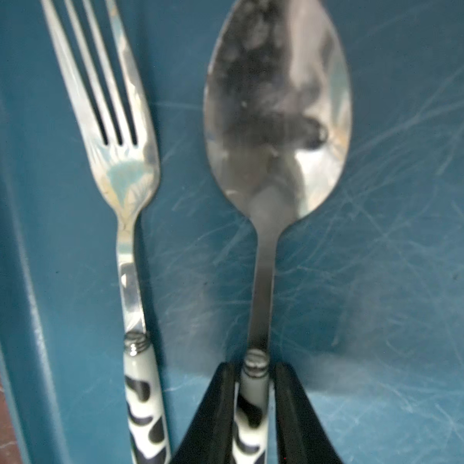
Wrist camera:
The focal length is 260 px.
Is the matching fork right of the gripper or left of it?
A. left
B. right
A

Is the blue tray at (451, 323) right of the gripper or left of it?
A. right
B. left
A

How much more must the gripper move forward for its fingers to be level with the matching fork?
A. 1.9cm
B. 6.1cm
C. 3.4cm
A

In the wrist image, what vertical offset does the matching fork have from the end effector's pointing axis?
A. down: 7.8cm
B. up: 7.8cm
B

